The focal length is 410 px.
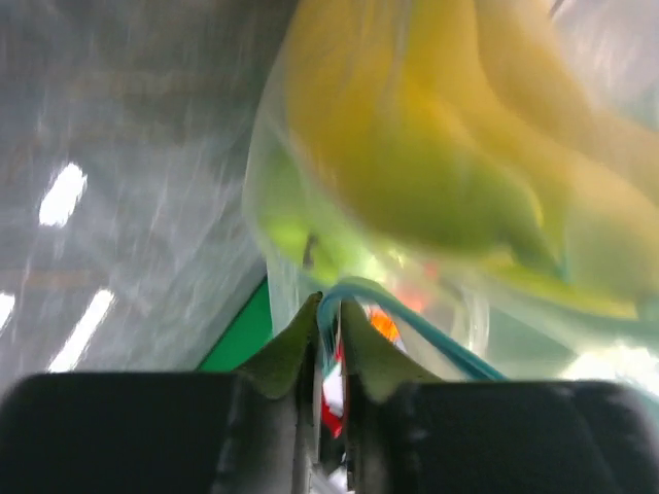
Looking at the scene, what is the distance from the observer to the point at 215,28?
0.528 feet

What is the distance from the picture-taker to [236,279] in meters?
0.31

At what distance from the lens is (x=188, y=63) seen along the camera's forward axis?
161mm

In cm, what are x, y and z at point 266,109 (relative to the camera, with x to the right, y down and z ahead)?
(-3.7, -7.4, 21.4)

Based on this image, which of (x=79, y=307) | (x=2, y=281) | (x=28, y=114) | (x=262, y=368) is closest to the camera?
(x=262, y=368)

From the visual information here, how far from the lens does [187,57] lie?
159 millimetres

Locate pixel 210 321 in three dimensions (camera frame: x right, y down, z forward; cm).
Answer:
(-9.8, 5.7, 31.6)

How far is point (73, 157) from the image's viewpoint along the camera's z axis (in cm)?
14.7

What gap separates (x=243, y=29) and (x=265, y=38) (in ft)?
0.05

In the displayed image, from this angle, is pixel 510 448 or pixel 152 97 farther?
pixel 152 97

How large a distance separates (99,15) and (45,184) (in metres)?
0.06

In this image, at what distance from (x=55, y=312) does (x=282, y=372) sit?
0.520 ft

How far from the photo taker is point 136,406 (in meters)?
0.03

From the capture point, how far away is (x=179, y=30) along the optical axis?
150 mm

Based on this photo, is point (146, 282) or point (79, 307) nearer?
point (79, 307)

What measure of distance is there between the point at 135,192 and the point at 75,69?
6.0 centimetres

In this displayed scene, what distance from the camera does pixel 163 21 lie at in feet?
0.47
